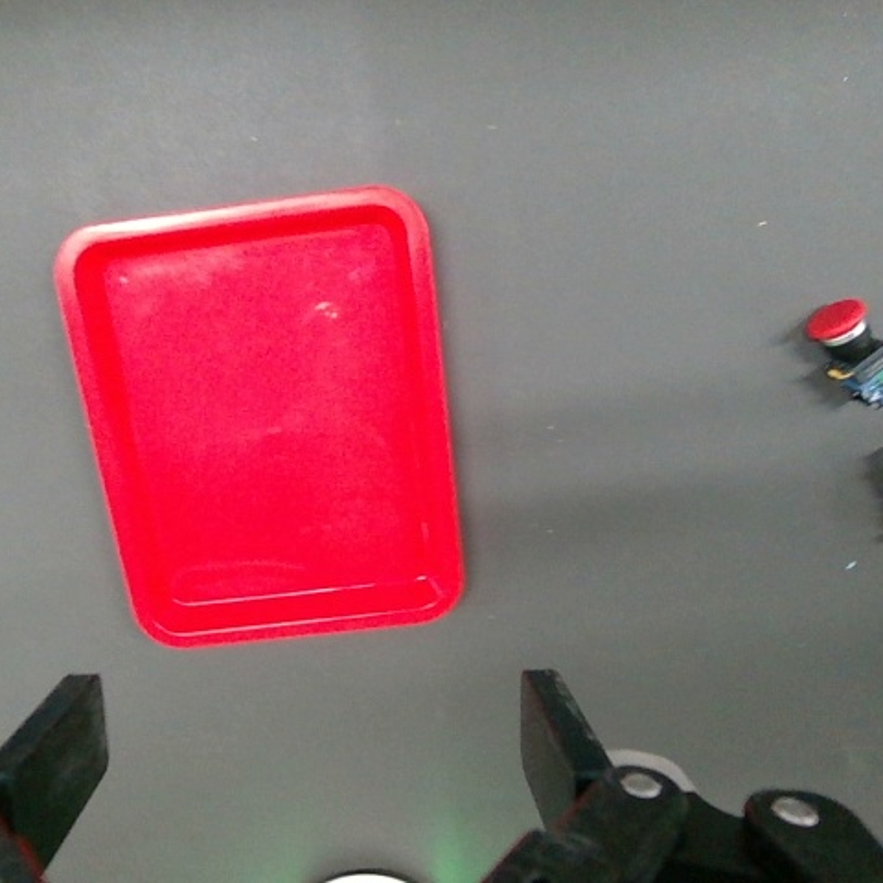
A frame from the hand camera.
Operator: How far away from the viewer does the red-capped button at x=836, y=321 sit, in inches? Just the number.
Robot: 20.0
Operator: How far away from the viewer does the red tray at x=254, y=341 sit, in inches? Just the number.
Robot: 21.2
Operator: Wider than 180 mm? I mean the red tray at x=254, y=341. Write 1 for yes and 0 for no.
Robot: 1
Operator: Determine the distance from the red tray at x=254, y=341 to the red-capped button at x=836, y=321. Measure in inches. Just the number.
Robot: 16.7
